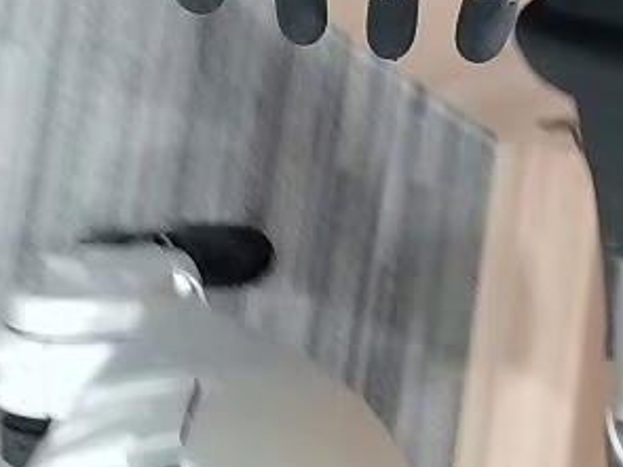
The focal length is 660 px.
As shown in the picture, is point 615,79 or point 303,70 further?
point 303,70

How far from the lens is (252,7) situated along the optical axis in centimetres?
68.3

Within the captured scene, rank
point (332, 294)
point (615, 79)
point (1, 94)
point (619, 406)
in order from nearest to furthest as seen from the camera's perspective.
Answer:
1. point (615, 79)
2. point (619, 406)
3. point (1, 94)
4. point (332, 294)

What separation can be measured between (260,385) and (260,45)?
556 millimetres

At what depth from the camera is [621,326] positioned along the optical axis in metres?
0.081

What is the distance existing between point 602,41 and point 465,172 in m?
0.733

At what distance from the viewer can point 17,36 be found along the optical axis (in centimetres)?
61.8

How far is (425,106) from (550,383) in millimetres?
347

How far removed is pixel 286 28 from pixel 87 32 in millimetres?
517

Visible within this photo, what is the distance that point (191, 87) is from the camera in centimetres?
66.8

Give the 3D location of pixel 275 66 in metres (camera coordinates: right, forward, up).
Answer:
(-0.037, 0.694, 0.176)

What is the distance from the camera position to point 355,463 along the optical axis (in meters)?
0.160

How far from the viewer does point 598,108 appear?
6.7 cm

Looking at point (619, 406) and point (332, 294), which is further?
point (332, 294)

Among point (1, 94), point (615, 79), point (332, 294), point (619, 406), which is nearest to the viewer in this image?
point (615, 79)

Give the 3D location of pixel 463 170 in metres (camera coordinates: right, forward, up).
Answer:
(0.181, 0.776, 0.075)

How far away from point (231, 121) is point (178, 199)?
97 millimetres

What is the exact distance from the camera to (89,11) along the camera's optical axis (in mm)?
636

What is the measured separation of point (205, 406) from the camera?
182mm

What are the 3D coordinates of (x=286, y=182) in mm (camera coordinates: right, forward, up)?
(-26, 704, 54)

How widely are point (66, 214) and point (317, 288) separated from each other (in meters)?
0.264

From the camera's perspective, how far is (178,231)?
66.7 cm
